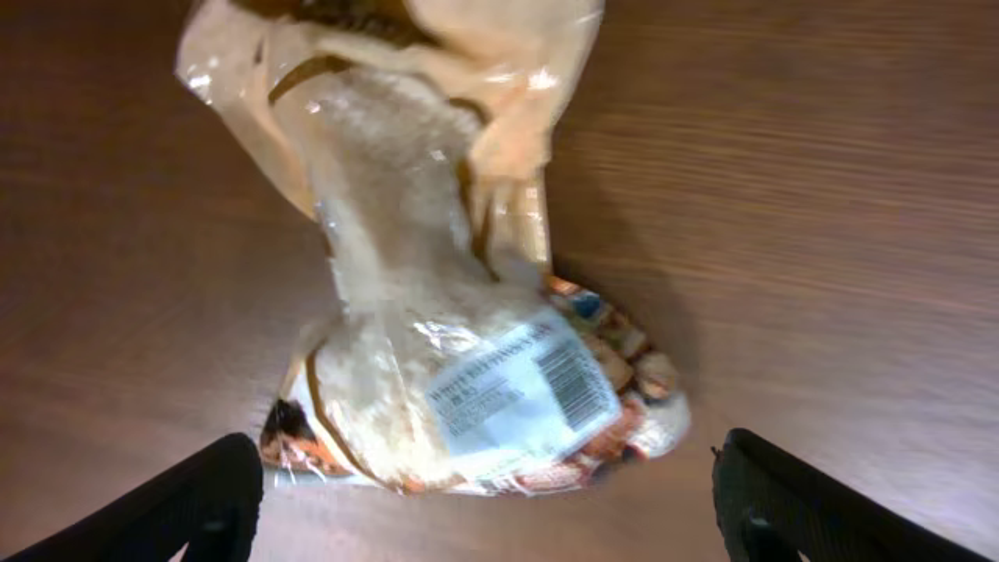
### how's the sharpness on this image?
Soft and somewhat blurry

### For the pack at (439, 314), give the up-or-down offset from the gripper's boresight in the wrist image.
0.3 centimetres up

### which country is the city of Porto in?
Porto is in Portugal.

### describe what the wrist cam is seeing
A crumpled, partly clear plastic bag with a white label lies on a brown wood-grain surface, with two black gripper fingers at the bottom corners.

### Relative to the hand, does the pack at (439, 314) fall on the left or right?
left

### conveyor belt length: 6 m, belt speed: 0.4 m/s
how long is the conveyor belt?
6 m

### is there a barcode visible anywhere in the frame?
Yes, there's a barcode printed on a white label.

